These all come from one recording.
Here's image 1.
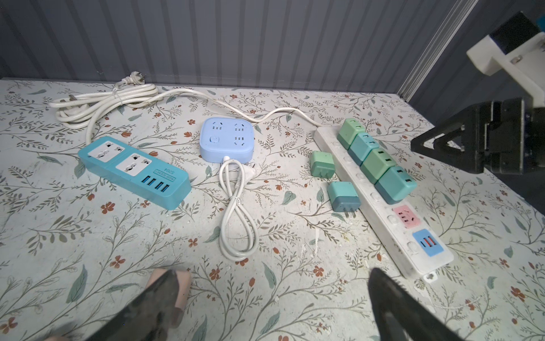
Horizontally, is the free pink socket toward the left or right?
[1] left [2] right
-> [2]
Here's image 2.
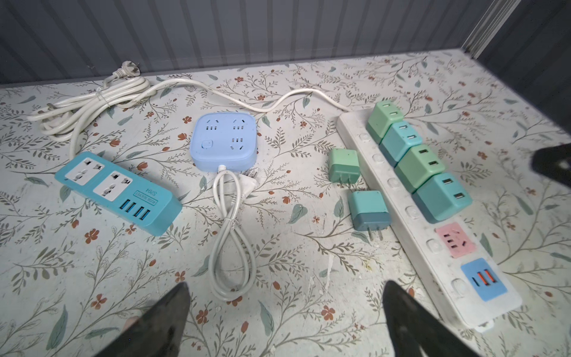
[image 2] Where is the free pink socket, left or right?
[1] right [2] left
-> [1]
